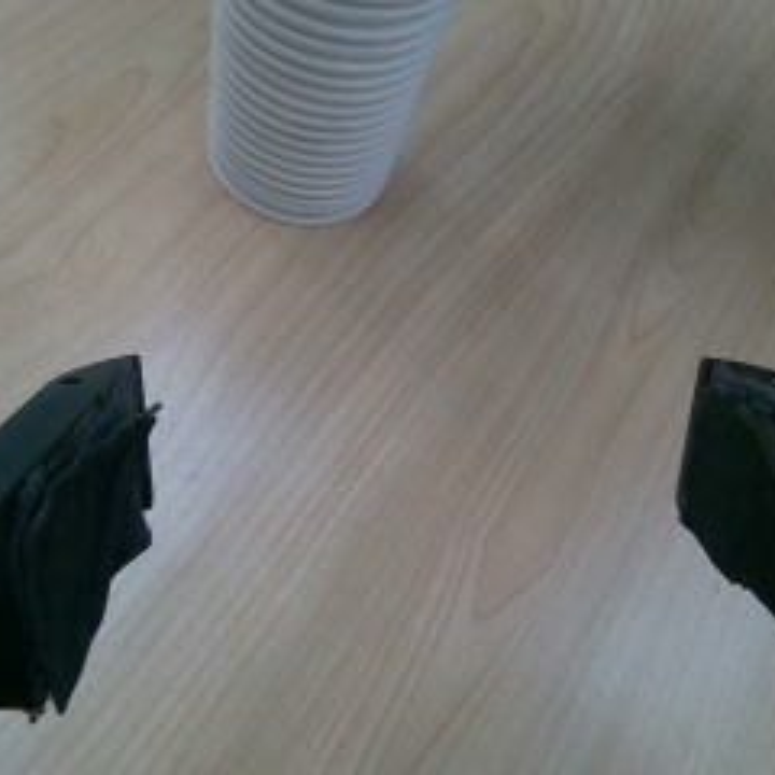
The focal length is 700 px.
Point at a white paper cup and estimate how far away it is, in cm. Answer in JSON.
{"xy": [318, 59], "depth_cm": 19.9}
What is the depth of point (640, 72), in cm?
34.7
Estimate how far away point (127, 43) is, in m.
0.286
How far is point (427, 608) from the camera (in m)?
0.209
